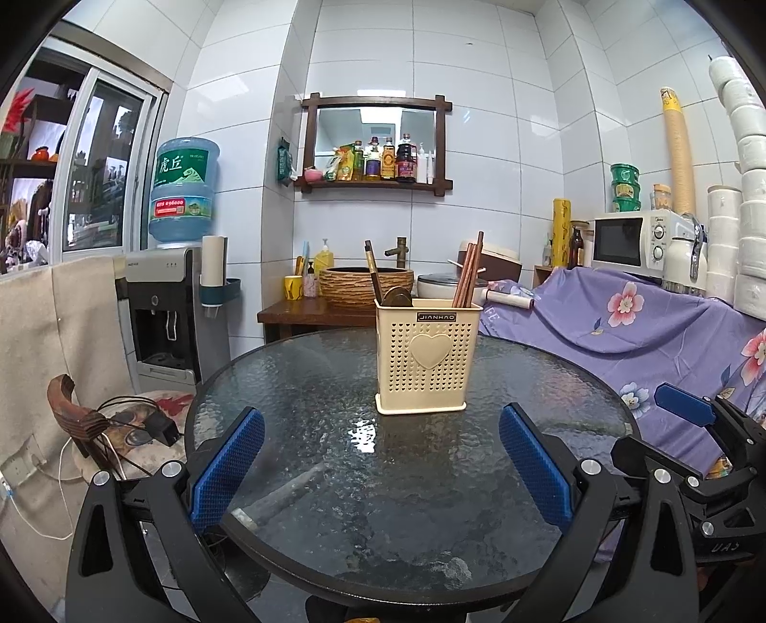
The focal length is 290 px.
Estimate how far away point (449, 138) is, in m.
1.292
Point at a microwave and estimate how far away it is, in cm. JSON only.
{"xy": [628, 241], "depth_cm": 80.6}
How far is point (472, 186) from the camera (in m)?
1.354
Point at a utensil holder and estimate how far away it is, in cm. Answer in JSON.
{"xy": [426, 342], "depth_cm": 38.4}
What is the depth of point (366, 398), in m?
0.456
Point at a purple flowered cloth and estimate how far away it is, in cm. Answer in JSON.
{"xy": [604, 331], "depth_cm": 78.0}
